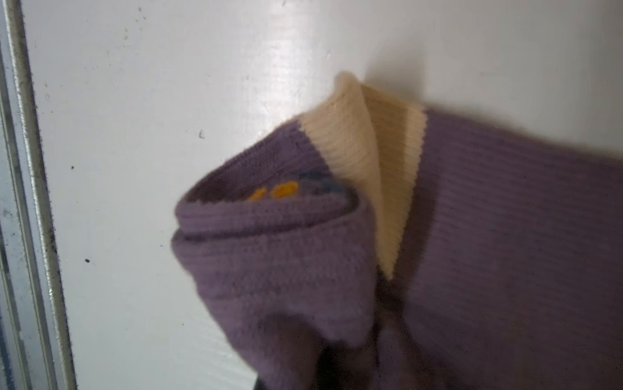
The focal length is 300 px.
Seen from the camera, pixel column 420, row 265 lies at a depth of 9 cm.
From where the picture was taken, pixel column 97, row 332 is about 16 cm away.
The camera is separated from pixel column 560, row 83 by 8 cm.
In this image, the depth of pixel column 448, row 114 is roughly 8 cm.
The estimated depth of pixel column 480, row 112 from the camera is 8 cm.
